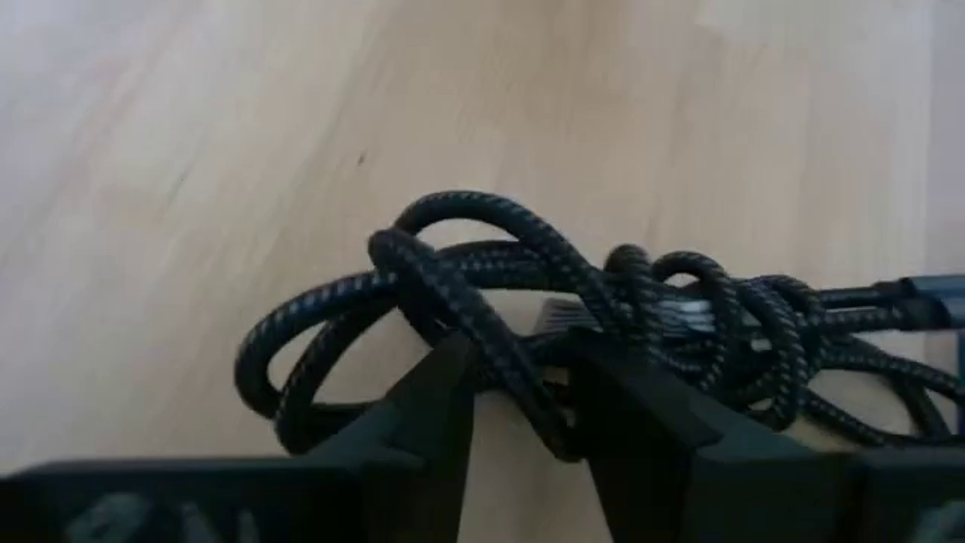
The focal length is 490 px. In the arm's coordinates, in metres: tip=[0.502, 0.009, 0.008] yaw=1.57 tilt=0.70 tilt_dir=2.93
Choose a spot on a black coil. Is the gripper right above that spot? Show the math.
Black coil: pixel (427, 281)
Going straight down, the gripper lands at: (527, 351)
Offset right in the image ~ -0.024 m
Offset up in the image ~ 0.007 m
Image right, in the arm's axes = (cos(yaw), sin(yaw)) = (cos(1.57), sin(1.57)) = (0.001, 1.000)
Image up, in the arm's axes = (-sin(yaw), cos(yaw)) = (-1.000, 0.001)
Move = offset right * image right + offset up * image up = -0.024 * (0.001, 1.000) + 0.007 * (-1.000, 0.001) = (-0.007, -0.024) m
Target = tip + move = (0.502, 0.009) + (-0.007, -0.024) = (0.495, -0.015) m
Length of the move = sqrt((-0.007)**2 + (-0.024)**2) = 0.025 m
Lined up (within 0.02 m)? 0.025 >= 0.02, so no
